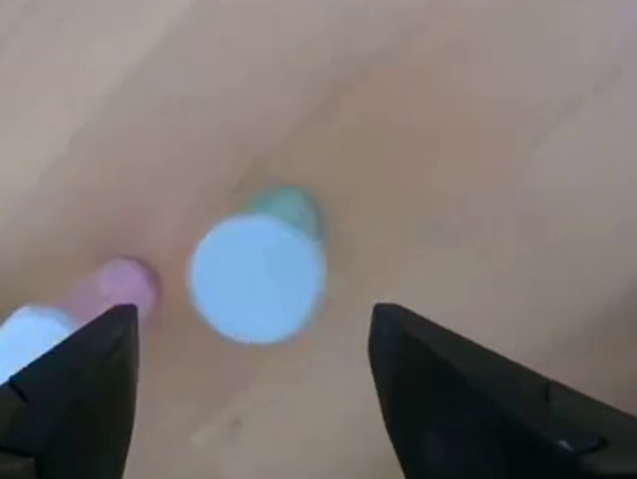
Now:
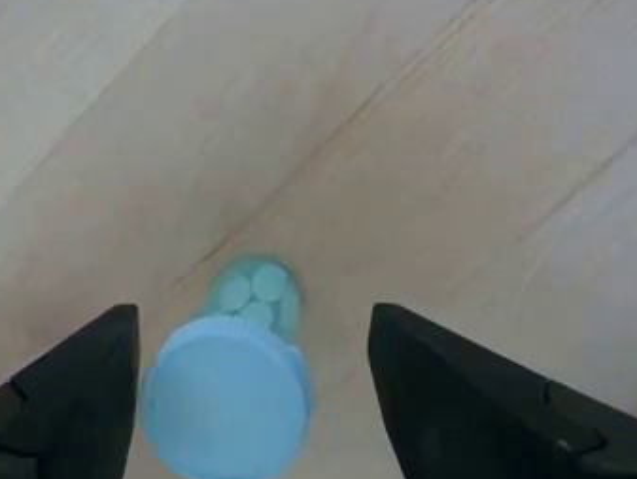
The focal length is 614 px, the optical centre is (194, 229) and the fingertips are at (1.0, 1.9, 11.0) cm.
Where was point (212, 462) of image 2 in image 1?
[245, 323]
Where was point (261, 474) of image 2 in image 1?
[284, 329]
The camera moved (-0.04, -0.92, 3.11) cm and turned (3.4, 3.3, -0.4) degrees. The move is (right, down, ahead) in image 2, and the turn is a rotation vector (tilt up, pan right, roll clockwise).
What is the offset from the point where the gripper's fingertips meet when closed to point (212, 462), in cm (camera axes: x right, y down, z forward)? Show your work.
Match in image 1: (245, 323)
Lens distortion: small
With the camera's turn undone = (245, 323) rotated by (-3.4, -3.3, 0.4) degrees = (209, 361)
Disparity in y = 361 - 462 = -101 px
Pixels from centre = 361 - 229 = 132 px
Depth = (focal length * move down - pixels from centre * move ahead) / disparity = (614 * (-0.92) - 132 * 3.11) / (-101) = (-564.88 - 410.52) / (-101) = -975.4 / (-101) = 9.7 cm
Right of the camera = (x - centre x) * depth / focal length = (212 - 194) * 9.7 / 614 = 0.3 cm
Down from the camera = (y - centre y) * depth / focal length = (462 - 229) * 9.7 / 614 = 3.7 cm
From the fingertips = (right, down, depth) - fingertips = (0.3, 3.7, 9.7) - (1.0, 1.9, 11.0) = (-0.7, 1.8, -1.3) cm
If I closed now, would that point be between the fingertips? maybe
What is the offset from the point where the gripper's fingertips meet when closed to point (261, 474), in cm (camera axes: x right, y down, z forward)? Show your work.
Match in image 1: (284, 329)
Lens distortion: small
With the camera's turn undone = (284, 329) rotated by (-3.4, -3.3, 0.4) degrees = (248, 367)
Disparity in y = 367 - 474 = -107 px
Pixels from centre = 367 - 229 = 138 px
Depth = (focal length * move down - pixels from centre * move ahead) / disparity = (614 * (-0.92) - 138 * 3.11) / (-107) = (-564.88 - 429.18) / (-107) = -994.06 / (-107) = 9.3 cm
Right of the camera = (x - centre x) * depth / focal length = (261 - 194) * 9.3 / 614 = 1.0 cm
Down from the camera = (y - centre y) * depth / focal length = (474 - 229) * 9.3 / 614 = 3.7 cm
From the fingertips = (right, down, depth) - fingertips = (1.0, 3.7, 9.3) - (1.0, 1.9, 11.0) = (0.0, 1.8, -1.7) cm
If I closed now, would that point be between the fingertips? maybe
